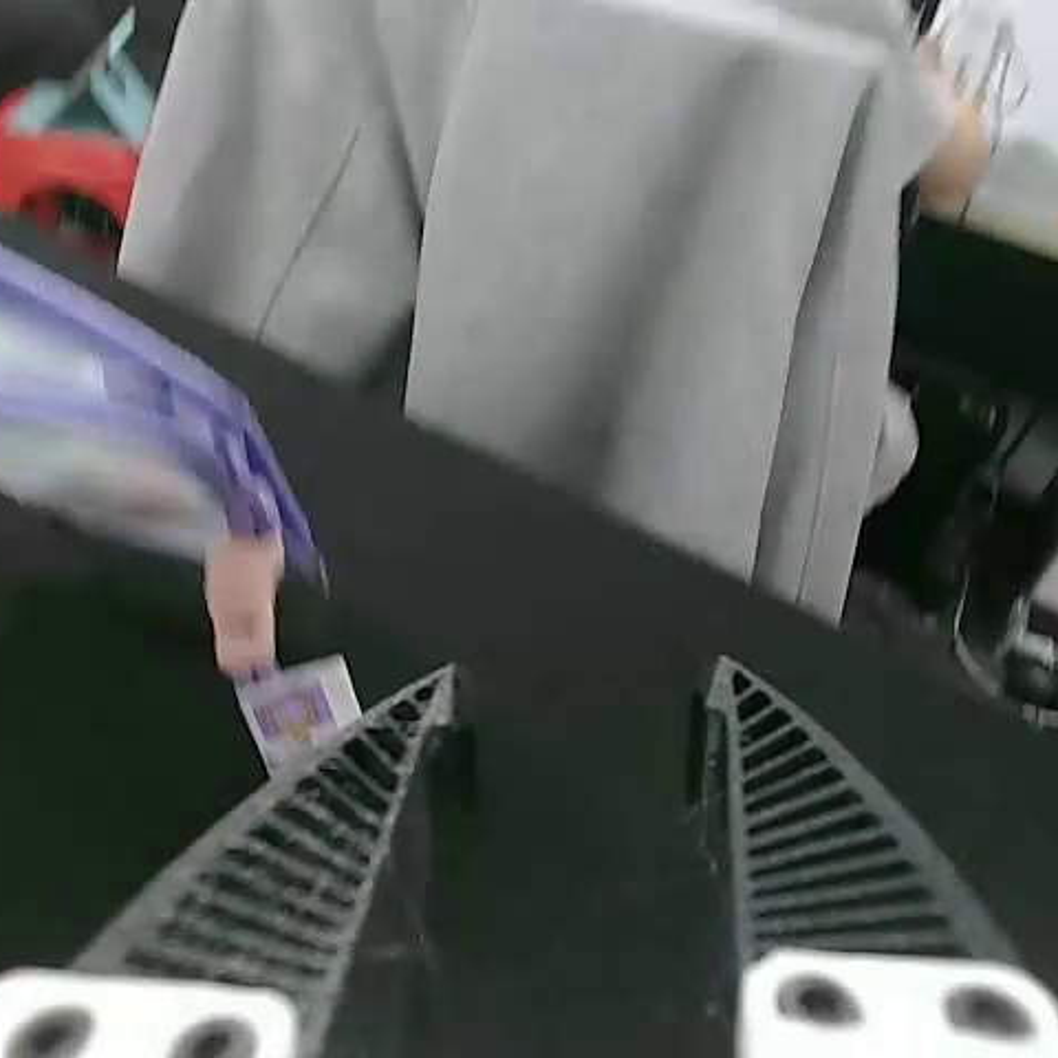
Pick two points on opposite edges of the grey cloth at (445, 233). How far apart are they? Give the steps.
Real size ≈ 61.8 cm
Edges: (141, 173), (891, 323)
Size in pixels = √((891 - 141)² + (323 - 173)²) = 765 px
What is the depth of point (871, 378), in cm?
79.4
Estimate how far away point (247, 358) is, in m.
0.549
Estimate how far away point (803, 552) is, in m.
0.839
